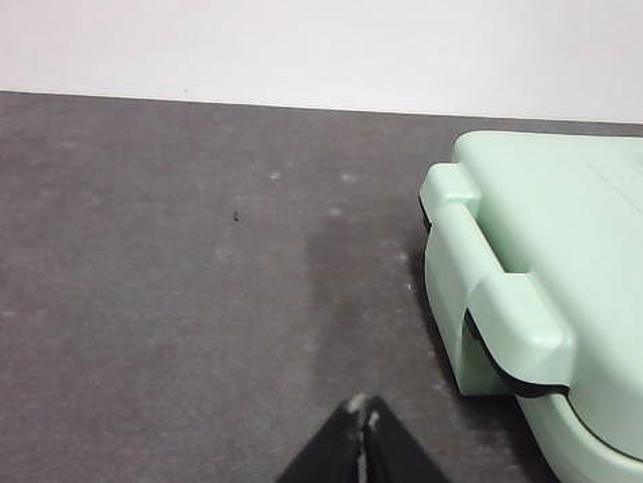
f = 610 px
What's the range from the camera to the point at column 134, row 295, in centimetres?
36.4 centimetres.

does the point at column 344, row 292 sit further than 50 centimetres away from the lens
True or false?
False.

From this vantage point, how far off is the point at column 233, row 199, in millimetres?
485 millimetres.

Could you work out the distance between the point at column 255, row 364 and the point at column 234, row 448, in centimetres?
5.6 centimetres.

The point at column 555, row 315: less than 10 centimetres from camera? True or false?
False.

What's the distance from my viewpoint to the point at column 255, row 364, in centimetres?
31.5 centimetres.

